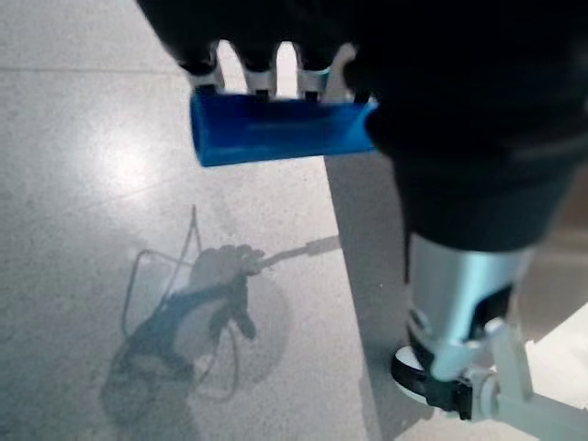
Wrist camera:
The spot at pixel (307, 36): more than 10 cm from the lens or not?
no
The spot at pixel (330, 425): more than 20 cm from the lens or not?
yes
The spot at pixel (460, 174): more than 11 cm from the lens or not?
no
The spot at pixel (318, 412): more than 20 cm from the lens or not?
yes
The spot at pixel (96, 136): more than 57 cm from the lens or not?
no
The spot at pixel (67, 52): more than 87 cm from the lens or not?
no
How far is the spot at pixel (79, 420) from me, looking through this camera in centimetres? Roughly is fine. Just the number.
31
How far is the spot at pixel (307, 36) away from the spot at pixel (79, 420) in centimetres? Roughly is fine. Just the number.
42
